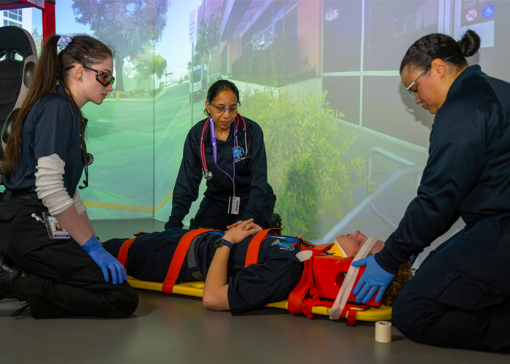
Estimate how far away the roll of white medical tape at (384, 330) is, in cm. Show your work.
Edge pixels: (383, 321), (383, 343)
Physical size: about 9.0 cm
Size in the image = 343 - 321 = 22 px
Focal length: about 500 px
Distance = focal length * physical size / size in the image = 500 * 9.0 / 22 = 204.5 cm
